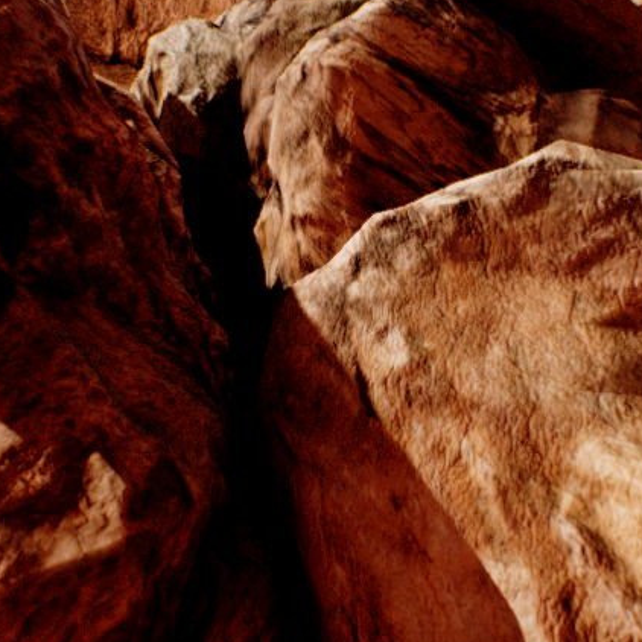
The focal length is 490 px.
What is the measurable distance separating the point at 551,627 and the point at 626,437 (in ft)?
5.50

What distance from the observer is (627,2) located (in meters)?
8.94

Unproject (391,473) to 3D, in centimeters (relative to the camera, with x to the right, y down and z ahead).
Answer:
(71, 148, 478)

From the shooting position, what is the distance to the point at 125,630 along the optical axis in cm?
321

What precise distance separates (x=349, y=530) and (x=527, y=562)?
1634 mm

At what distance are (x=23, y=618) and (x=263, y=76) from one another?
10826 mm

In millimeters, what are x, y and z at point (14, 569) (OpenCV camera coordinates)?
(-1747, 1426, 3100)

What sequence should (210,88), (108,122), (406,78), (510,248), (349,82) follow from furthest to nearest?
(210,88), (406,78), (349,82), (108,122), (510,248)

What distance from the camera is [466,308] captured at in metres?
4.84

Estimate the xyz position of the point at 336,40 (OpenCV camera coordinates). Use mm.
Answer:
(301, -4858, 8164)

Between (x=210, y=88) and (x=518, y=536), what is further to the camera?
(x=210, y=88)

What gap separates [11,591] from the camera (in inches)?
121

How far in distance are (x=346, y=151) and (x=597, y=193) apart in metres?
4.11

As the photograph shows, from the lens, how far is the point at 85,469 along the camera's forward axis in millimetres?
3505

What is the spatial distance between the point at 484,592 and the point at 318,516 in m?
1.68

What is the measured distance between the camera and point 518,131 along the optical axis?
845 centimetres

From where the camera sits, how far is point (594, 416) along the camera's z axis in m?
4.17

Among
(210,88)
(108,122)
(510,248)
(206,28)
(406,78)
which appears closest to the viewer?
(510,248)

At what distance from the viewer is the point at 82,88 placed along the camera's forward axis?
5445 millimetres

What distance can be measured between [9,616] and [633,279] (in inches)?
203

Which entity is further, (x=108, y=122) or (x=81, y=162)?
(x=108, y=122)

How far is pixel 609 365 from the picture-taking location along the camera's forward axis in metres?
4.25

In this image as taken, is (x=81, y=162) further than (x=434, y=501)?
Yes
